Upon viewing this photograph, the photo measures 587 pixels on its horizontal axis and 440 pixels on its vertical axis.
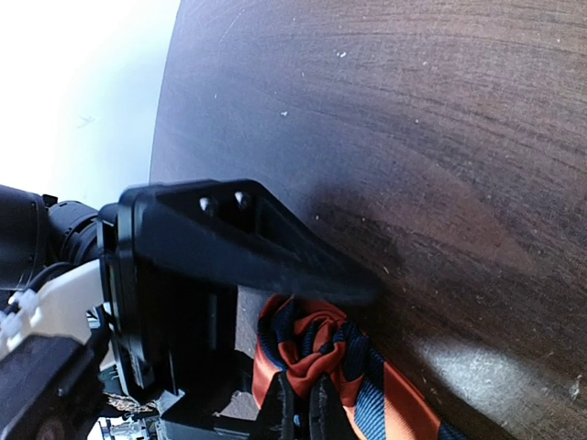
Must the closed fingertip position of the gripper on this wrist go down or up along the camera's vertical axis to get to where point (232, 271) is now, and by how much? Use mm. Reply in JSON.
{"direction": "up", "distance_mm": 39}

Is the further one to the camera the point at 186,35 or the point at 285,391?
the point at 186,35

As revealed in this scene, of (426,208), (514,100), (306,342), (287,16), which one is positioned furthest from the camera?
(287,16)

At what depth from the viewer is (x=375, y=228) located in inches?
4.21

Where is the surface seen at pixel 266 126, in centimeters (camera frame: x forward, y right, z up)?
(17.1, -1.8, 5.2)

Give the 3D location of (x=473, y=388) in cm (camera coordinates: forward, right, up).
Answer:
(7.2, 5.2, -5.0)

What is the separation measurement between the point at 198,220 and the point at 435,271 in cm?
7.3

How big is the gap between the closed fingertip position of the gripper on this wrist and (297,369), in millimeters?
5

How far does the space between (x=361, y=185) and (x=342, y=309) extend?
4.9 centimetres

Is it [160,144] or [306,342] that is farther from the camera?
[160,144]

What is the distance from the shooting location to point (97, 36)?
441 mm

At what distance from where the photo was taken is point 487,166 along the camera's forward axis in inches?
2.85

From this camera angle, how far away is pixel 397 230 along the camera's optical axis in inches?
3.89

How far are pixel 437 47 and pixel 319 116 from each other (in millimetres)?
62

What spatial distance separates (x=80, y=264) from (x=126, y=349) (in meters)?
0.05

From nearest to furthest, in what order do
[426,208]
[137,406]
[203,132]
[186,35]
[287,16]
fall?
[426,208], [287,16], [203,132], [186,35], [137,406]

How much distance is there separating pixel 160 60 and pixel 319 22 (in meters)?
0.52

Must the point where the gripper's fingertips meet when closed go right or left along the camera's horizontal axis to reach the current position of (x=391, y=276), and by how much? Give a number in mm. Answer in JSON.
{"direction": "right", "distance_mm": 30}

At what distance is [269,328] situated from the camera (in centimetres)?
11.7

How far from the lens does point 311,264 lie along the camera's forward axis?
0.10 meters

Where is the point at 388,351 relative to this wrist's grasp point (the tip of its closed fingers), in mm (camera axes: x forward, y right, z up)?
(8, 30, 7)

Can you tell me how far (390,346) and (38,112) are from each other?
69.7 cm

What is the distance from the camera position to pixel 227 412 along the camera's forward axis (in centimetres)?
24.1

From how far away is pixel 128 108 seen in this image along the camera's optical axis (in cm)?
53.3

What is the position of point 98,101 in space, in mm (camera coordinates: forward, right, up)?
(501, -396, 232)

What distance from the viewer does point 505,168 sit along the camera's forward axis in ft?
0.22

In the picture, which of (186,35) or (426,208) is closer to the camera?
(426,208)
